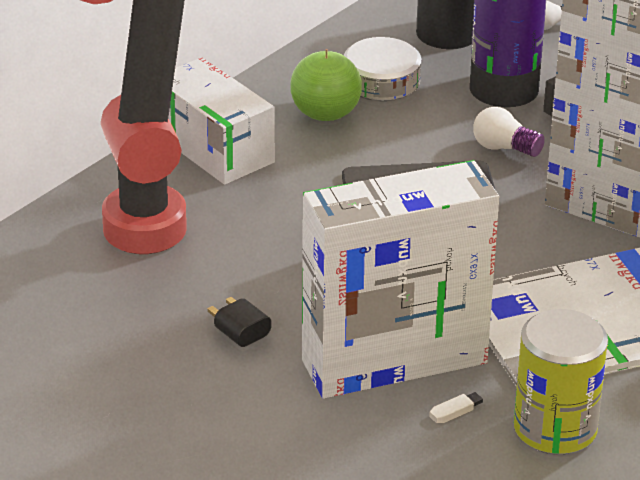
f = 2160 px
Using depth, how far is the point at (x=102, y=204) from the plug near (x=241, y=321), in feet? -> About 0.7 ft
Not the pixel distance, the real one: how far is the point at (x=234, y=62) from the box near (x=221, y=122), in feet? -> About 1.5 ft
Judge whether the can near (x=560, y=381) lies more than 3.3 ft away from the camera. -> Yes
